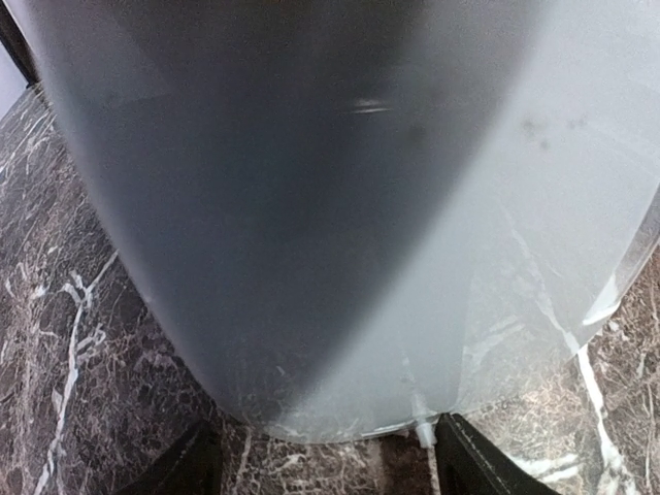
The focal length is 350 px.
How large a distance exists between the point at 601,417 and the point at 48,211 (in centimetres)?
34.1

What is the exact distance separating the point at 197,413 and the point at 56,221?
6.99 inches

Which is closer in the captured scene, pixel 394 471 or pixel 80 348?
pixel 394 471

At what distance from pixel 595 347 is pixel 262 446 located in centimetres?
13.5

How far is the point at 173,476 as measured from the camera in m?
0.061

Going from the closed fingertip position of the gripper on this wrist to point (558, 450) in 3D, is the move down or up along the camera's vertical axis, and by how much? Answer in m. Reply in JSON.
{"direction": "down", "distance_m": 0.018}

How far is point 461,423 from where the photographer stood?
3.65 inches

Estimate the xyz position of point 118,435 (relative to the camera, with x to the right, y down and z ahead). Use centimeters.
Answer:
(-8.7, 8.0, 12.0)

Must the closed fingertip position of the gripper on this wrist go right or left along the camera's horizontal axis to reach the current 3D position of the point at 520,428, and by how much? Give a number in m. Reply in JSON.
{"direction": "right", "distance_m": 0.068}

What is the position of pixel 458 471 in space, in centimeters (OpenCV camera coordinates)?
(3.1, 5.0, 6.5)

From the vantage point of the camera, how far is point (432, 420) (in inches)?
4.16

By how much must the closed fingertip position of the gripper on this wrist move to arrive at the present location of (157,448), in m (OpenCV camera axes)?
(-0.068, 0.026, 0.024)

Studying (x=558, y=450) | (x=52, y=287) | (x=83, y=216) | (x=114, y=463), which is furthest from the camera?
(x=83, y=216)

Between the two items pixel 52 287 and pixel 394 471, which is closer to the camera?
pixel 394 471

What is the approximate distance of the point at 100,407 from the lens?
5.02 inches

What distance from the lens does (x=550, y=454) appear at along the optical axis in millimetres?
93

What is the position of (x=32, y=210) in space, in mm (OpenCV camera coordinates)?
(-228, -30, 214)

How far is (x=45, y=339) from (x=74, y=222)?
0.081 metres

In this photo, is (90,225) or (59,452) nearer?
(59,452)

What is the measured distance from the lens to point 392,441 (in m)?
0.108

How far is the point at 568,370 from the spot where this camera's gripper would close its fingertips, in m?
0.094

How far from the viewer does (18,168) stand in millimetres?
259

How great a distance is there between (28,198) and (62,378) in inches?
7.13

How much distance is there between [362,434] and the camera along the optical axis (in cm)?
10.8

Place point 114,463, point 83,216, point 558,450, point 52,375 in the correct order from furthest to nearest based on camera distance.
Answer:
point 83,216
point 52,375
point 114,463
point 558,450

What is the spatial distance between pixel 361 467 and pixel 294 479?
0.024 m

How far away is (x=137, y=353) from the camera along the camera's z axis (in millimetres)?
140
